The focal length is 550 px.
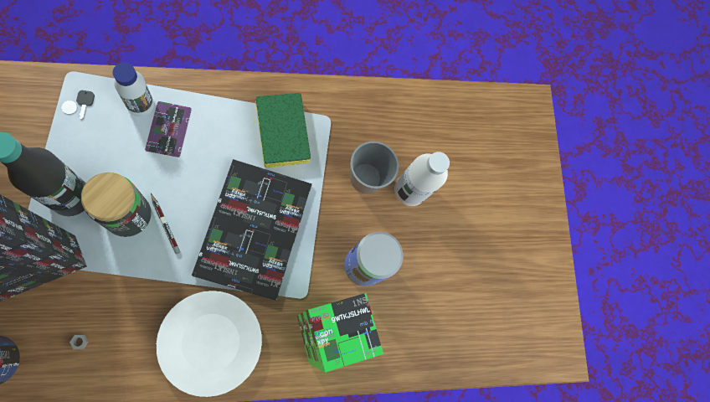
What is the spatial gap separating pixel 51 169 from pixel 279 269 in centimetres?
33.6

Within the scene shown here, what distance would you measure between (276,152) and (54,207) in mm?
321

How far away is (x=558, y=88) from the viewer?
1.980 metres

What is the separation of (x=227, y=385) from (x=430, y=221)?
40.5cm

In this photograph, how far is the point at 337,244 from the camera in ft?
2.865

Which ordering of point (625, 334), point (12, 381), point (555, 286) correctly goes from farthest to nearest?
1. point (625, 334)
2. point (555, 286)
3. point (12, 381)

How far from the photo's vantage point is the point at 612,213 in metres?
1.895

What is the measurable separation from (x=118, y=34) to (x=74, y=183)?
1.183 m

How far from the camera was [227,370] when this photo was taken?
0.794 m

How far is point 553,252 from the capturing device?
3.059 ft

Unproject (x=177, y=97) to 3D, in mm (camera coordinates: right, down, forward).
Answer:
(-287, -167, 884)

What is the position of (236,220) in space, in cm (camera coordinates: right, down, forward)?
(-18.2, 3.0, 84.1)

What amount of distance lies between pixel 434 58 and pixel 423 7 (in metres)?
0.199

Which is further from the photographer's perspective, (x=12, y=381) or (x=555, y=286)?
(x=555, y=286)

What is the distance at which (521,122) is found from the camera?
38.67 inches

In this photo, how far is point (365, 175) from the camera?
2.968 ft

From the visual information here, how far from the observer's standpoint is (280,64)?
1.821 meters

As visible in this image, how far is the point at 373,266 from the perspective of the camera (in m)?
0.750

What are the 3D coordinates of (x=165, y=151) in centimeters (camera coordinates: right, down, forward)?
(-29.8, -7.8, 85.9)

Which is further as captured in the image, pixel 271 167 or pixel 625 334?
pixel 625 334

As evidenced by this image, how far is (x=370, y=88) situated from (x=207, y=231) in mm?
368

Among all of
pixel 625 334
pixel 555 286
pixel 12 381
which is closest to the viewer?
pixel 12 381
